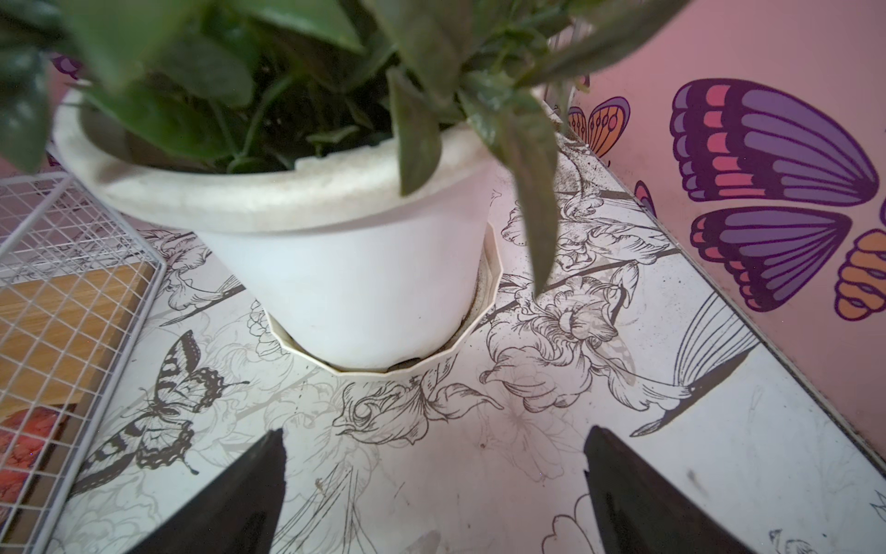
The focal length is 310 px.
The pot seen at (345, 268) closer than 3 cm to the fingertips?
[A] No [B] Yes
[A] No
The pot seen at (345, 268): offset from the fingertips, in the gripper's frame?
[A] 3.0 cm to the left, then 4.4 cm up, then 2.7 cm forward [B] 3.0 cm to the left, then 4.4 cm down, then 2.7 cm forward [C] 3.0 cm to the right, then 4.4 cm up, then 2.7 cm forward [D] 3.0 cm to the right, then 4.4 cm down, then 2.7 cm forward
[A] 3.0 cm to the left, then 4.4 cm up, then 2.7 cm forward
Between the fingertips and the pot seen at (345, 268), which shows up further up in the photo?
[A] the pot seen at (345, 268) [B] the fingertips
[A] the pot seen at (345, 268)
